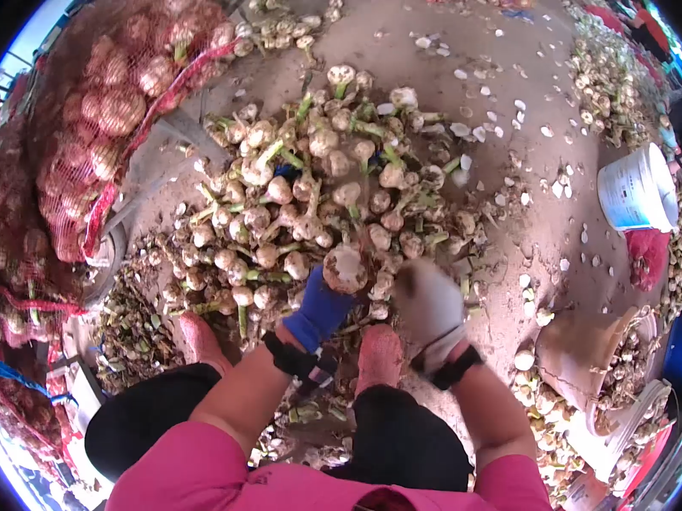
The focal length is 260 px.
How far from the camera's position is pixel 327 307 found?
1.116ft

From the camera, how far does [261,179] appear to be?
1.576ft

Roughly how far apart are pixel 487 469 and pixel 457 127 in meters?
0.669

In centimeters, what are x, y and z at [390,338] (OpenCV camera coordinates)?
(10.2, 17.1, 51.7)

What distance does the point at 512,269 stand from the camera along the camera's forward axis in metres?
0.533

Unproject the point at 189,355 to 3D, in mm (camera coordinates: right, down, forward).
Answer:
(-413, 267, 587)

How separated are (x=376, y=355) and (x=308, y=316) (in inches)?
9.10

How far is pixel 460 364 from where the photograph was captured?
0.288 metres

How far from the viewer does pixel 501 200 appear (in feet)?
1.757

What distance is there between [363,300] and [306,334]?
0.854 ft

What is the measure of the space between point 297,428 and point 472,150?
80.9 cm

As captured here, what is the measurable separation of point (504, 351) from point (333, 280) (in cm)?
50.4

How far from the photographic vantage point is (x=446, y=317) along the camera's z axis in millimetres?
316

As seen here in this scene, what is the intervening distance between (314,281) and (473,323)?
40.4 centimetres

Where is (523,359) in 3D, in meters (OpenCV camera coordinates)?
(0.442, 0.248, 0.482)

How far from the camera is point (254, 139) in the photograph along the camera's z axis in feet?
1.485

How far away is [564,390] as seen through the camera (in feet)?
1.116

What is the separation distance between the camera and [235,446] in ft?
0.687
